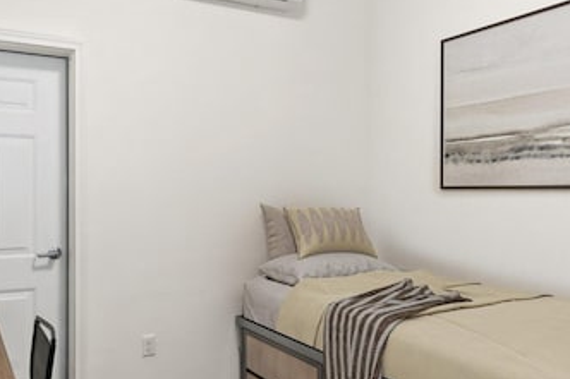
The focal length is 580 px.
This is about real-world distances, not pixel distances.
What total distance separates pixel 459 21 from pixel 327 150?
1091 millimetres

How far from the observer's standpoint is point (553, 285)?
9.07 ft

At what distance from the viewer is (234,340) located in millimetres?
3390

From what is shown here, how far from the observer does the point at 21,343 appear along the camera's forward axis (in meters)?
2.91

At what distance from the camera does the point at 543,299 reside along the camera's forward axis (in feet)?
8.43

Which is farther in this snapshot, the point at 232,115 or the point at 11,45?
the point at 232,115

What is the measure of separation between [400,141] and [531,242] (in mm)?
1077

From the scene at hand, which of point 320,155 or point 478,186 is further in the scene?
point 320,155

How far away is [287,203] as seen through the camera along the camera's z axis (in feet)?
11.7

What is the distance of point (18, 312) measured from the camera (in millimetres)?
2887

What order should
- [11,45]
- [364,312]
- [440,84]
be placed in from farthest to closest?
1. [440,84]
2. [11,45]
3. [364,312]

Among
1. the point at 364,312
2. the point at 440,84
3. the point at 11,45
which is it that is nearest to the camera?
the point at 364,312

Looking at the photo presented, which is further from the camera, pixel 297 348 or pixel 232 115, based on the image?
pixel 232 115

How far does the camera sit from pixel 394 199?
3.71 metres

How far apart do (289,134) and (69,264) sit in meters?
1.48

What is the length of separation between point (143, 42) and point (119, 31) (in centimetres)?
14

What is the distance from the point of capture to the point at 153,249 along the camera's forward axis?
3.13m

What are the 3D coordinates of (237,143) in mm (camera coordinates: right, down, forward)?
(-278, -272, 3390)

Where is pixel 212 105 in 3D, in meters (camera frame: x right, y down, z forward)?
(-0.42, -0.48, 3.30)

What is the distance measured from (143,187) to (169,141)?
0.29m

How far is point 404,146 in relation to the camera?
11.9 feet

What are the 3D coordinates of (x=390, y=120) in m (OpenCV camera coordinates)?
(0.67, -0.44, 3.74)

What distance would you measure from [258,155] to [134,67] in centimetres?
88
